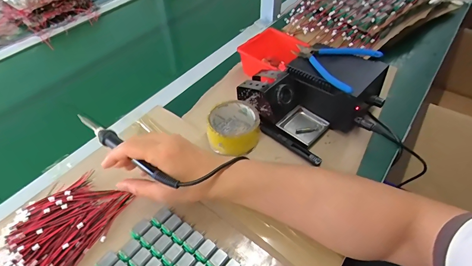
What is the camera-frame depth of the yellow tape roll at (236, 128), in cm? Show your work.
Edges: (233, 100), (233, 156)
Actual size across the line of sight: about 9.3 cm
Apparent size = 156 - 100 = 56 px
Focal length: about 290 px
Distance = focal length * actual size / apparent size = 290 * 9.3 / 56 = 48.2 cm
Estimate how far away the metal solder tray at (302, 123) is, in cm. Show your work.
Edges: (287, 114), (321, 136)
Actual size across the line of sight: about 7.2 cm
Apparent size = sqrt((321 - 287)^2 + (136 - 114)^2) = 40 px
Distance = focal length * actual size / apparent size = 290 * 7.2 / 40 = 52.2 cm
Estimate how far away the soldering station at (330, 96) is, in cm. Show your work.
Edges: (286, 71), (387, 71)
Actual size across the line of sight: about 17.9 cm
Apparent size = 387 - 286 = 101 px
Distance = focal length * actual size / apparent size = 290 * 17.9 / 101 = 51.4 cm
